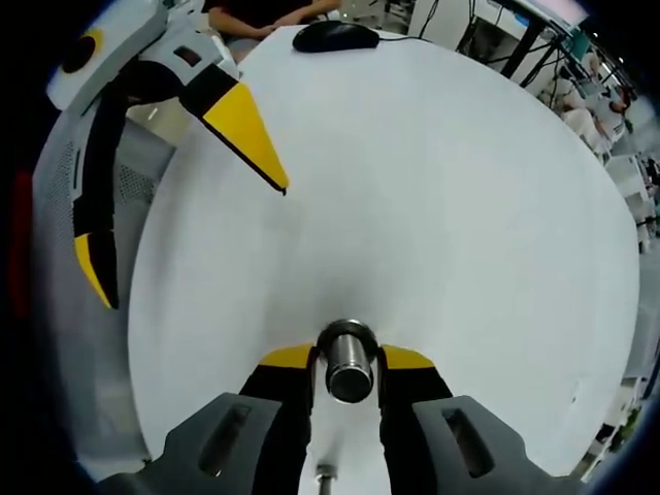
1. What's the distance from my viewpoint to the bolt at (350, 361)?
8.2 centimetres.
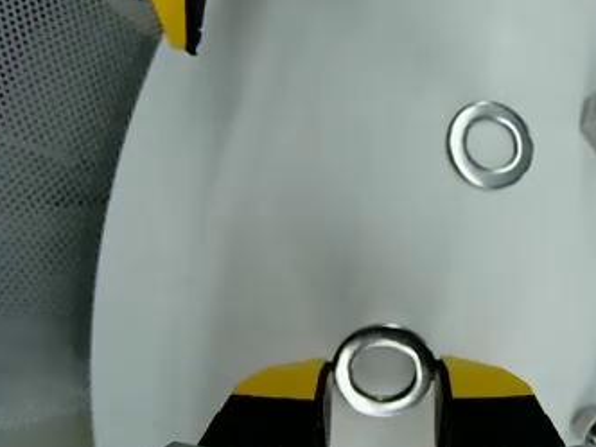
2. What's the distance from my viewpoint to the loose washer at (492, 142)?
13.2 centimetres.
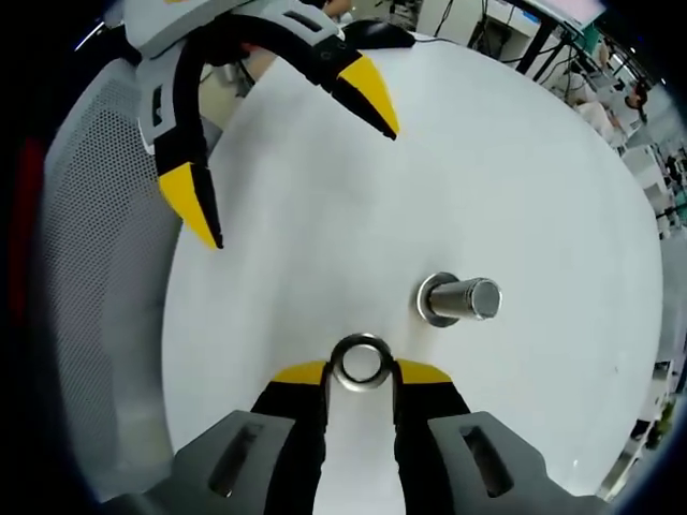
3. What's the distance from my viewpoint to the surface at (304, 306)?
14.9 centimetres.
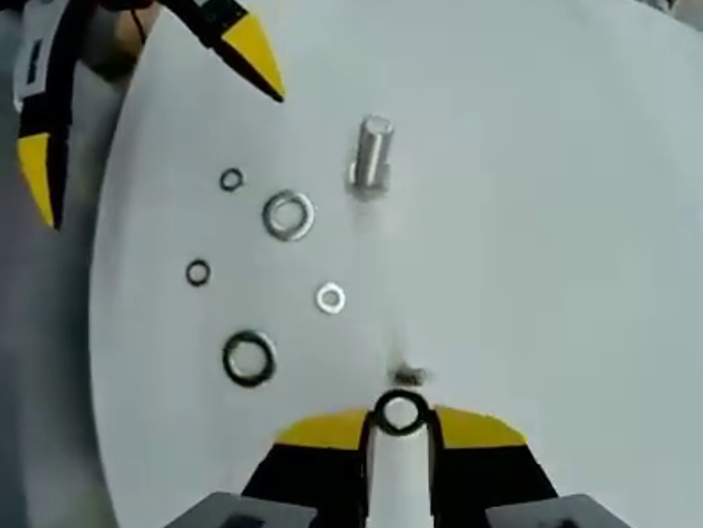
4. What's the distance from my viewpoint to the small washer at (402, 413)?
21.9 centimetres.
